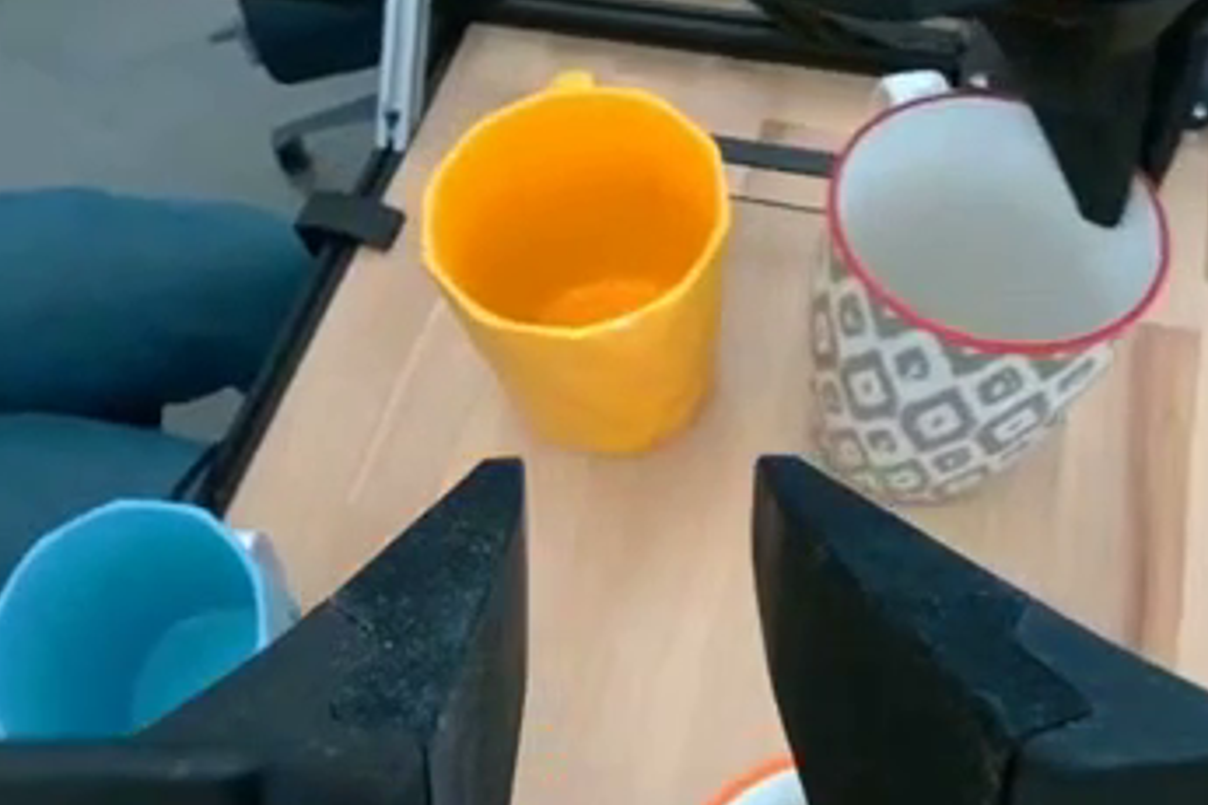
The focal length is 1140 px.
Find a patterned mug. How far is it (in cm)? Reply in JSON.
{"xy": [978, 292], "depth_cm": 31.3}
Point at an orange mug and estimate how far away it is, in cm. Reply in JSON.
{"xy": [572, 208], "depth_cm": 36.5}
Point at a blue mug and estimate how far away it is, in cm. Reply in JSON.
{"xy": [145, 600], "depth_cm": 39.6}
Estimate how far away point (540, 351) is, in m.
0.311
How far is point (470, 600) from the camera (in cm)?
7.4
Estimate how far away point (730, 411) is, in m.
0.386
